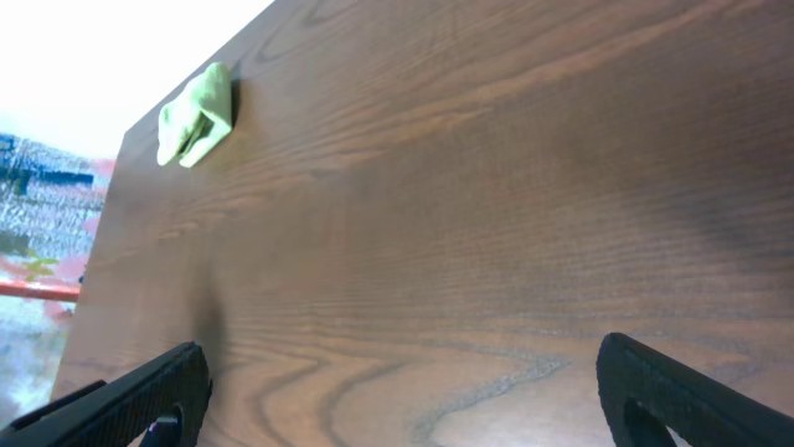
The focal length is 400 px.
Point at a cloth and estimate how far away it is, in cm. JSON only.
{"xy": [196, 116], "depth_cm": 55.2}
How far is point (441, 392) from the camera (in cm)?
26.3
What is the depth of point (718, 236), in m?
0.192
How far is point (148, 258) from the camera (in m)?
0.647
